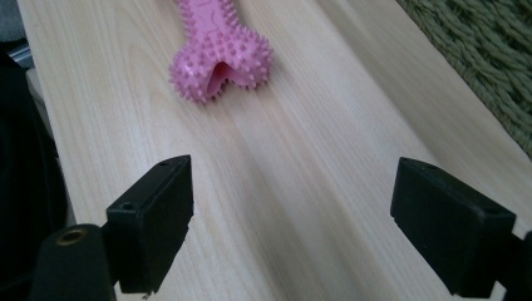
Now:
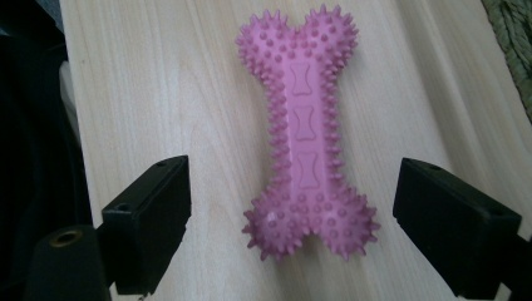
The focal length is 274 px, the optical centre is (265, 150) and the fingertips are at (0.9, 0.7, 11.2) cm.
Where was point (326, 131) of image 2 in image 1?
out of view
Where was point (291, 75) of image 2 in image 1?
out of view
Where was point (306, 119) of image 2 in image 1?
out of view
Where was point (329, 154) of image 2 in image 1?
[223, 9]
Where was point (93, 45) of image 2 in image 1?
[43, 11]
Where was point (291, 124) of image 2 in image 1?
out of view
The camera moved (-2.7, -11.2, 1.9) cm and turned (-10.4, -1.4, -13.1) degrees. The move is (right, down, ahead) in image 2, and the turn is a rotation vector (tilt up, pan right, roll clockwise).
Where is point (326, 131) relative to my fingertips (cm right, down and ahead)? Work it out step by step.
Same point in image 1: out of view, so can't triangulate
Depth ≈ 12.1 cm
Right of the camera = (x - centre x) × depth / focal length = (326 - 265) × 12.1 / 274 = 2.7 cm
Down from the camera = (y - centre y) × depth / focal length = (131 - 150) × 12.1 / 274 = -0.8 cm
From the fingertips = (right, down, depth) - fingertips = (2.7, -0.8, 12.1) - (0.9, 0.7, 11.2) = (1.8, -1.5, 0.9) cm
If I closed now, would that point be between the fingertips? maybe
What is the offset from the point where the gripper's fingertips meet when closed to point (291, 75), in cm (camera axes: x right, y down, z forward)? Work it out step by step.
Same point in image 1: out of view, so can't triangulate
Depth ≈ 12.4 cm
Right of the camera = (x - centre x) × depth / focal length = (291 - 265) × 12.4 / 274 = 1.2 cm
Down from the camera = (y - centre y) × depth / focal length = (75 - 150) × 12.4 / 274 = -3.4 cm
From the fingertips = (right, down, depth) - fingertips = (1.2, -3.4, 12.4) - (0.9, 0.7, 11.2) = (0.3, -4.1, 1.2) cm
If I closed now, would that point be between the fingertips? no
